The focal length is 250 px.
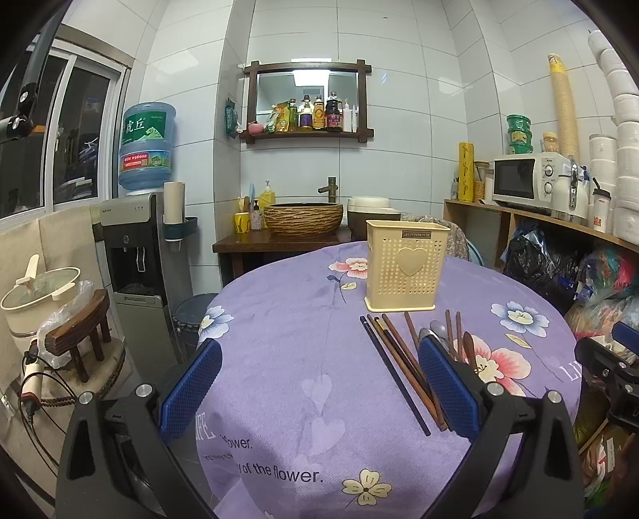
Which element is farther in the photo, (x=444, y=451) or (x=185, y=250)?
(x=185, y=250)

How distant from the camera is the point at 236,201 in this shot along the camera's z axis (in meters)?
1.279

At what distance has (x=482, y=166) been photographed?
1091mm

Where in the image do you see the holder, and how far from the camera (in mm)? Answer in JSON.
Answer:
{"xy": [405, 265], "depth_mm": 391}

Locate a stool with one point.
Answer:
[80,327]

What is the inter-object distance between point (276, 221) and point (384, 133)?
863 millimetres

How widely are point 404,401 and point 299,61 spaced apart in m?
1.688

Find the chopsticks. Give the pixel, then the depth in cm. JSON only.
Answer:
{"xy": [393, 363], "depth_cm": 28.7}

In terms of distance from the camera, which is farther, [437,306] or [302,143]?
[302,143]

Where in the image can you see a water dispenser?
(132, 248)

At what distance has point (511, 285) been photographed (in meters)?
0.497

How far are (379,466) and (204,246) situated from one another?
1.107 metres

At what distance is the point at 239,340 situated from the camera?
0.333 meters

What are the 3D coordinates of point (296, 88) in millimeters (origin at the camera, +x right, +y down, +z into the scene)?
(-144, -1079, 1183)

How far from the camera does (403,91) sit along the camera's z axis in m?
1.178

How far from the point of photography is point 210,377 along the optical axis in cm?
9.1

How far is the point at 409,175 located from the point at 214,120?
3.678 ft

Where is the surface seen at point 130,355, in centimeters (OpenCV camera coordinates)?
(-95.9, 44.3, 90.2)

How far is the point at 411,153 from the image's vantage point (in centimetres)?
130.8

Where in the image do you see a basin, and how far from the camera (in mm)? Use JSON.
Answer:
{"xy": [303, 217], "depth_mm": 999}

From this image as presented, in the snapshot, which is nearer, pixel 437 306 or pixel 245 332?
pixel 245 332

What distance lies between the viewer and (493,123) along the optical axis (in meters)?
0.963
